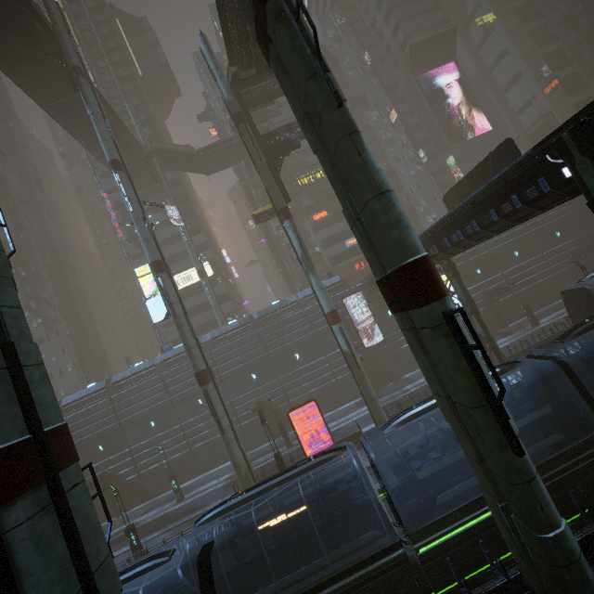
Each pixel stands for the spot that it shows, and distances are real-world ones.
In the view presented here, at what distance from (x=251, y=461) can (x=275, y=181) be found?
2669cm

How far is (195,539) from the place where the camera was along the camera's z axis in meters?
19.0

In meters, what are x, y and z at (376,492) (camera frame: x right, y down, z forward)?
(4.61, 11.35, 17.25)

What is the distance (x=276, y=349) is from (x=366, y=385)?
1466cm

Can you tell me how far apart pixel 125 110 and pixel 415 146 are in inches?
2024

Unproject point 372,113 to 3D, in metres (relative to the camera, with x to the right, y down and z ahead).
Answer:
(13.45, -32.60, 52.81)

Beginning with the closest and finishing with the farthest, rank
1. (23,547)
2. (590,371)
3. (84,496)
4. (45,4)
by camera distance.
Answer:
1. (23,547)
2. (84,496)
3. (590,371)
4. (45,4)

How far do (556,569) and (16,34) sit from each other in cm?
4320

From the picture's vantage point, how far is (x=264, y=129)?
4309 cm

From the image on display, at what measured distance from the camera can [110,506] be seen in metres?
32.1

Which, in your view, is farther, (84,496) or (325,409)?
(325,409)

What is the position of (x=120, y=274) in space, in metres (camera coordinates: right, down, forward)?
(-44.24, -5.69, 74.31)

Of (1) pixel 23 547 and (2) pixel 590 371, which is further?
(2) pixel 590 371

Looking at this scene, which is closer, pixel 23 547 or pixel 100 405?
pixel 23 547

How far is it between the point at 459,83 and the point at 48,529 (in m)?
73.7

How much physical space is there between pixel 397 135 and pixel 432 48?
15216 mm

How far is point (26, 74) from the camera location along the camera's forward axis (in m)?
27.0

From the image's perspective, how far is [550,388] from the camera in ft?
39.4

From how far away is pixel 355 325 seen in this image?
35312mm

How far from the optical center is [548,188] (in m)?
10.6

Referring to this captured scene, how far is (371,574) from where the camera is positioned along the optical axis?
9.85 meters

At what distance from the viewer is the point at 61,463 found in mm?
7594

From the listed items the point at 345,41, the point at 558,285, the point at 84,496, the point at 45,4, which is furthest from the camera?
the point at 345,41
